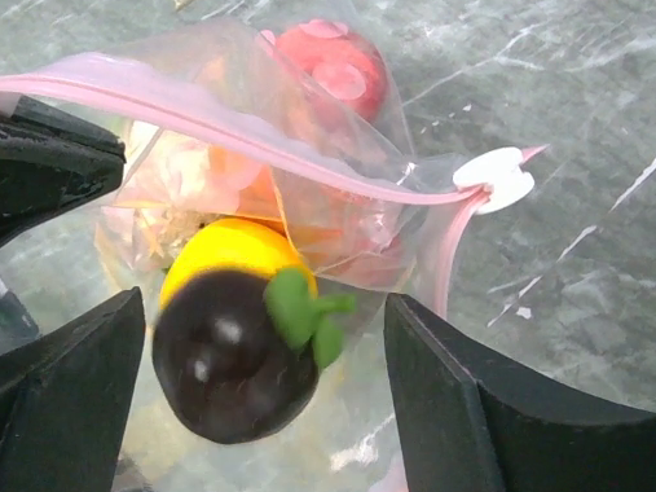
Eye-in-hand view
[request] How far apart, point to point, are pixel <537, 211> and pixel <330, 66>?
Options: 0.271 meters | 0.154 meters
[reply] 0.154 meters
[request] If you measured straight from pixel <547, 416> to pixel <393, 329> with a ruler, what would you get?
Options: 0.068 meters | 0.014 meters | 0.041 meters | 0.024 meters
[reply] 0.068 meters
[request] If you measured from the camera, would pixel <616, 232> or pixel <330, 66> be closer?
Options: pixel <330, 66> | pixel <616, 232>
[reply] pixel <330, 66>
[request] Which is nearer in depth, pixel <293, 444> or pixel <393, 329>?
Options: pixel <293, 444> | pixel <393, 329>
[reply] pixel <393, 329>
